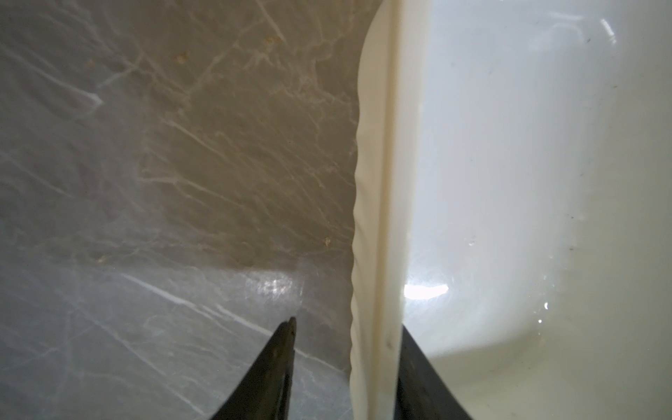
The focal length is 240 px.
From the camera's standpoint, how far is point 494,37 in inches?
4.07

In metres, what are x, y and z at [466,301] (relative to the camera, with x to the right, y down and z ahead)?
(0.077, 0.054, 0.139)

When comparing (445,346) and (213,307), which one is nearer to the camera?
(213,307)

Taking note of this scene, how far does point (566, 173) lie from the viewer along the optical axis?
130mm

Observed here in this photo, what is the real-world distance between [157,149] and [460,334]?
182 millimetres

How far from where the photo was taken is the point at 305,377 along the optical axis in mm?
136

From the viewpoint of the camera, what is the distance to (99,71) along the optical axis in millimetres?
81

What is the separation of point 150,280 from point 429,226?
0.435ft

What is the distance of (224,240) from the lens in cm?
10.5

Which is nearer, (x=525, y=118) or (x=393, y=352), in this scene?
(x=393, y=352)

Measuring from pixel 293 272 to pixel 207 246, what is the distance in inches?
1.59

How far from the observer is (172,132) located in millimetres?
90

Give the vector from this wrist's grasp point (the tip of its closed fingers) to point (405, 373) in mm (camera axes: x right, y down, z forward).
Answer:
(20, -4, -26)

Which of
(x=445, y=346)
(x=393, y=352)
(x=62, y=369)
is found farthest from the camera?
(x=445, y=346)

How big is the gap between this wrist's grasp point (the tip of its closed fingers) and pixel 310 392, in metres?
0.072

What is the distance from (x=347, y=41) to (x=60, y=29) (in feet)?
0.316

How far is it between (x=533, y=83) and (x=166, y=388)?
0.230m

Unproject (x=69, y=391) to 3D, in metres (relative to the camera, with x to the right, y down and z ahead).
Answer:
(-0.125, 0.082, 0.109)

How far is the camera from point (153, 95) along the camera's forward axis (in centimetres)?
8.6

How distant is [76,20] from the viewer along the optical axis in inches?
3.01

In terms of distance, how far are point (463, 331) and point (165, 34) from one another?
0.198 m

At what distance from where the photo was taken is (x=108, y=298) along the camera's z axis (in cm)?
10.1

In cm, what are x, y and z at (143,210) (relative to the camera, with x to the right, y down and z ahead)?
(-7.8, 0.2, 9.5)

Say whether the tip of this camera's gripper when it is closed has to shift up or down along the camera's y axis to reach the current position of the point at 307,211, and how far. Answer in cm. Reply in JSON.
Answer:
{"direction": "up", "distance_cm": 4.7}

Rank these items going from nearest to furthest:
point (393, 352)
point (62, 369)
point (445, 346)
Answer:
point (393, 352) → point (62, 369) → point (445, 346)

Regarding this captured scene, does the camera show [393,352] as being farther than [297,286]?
No

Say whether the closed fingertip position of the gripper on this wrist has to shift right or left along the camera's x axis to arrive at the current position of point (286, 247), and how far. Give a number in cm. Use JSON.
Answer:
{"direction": "left", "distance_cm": 2.4}
